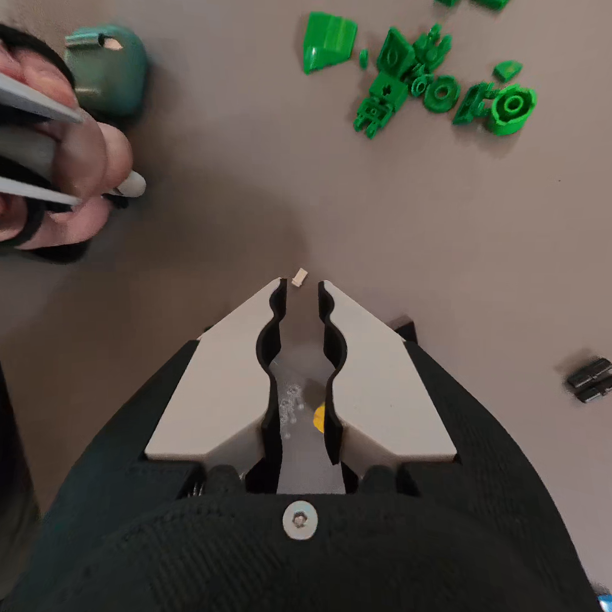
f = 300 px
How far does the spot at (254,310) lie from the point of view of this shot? Approx. 110 mm
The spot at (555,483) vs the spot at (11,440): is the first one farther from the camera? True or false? False
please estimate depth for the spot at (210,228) Approx. 194 mm
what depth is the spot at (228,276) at Approx. 190 mm
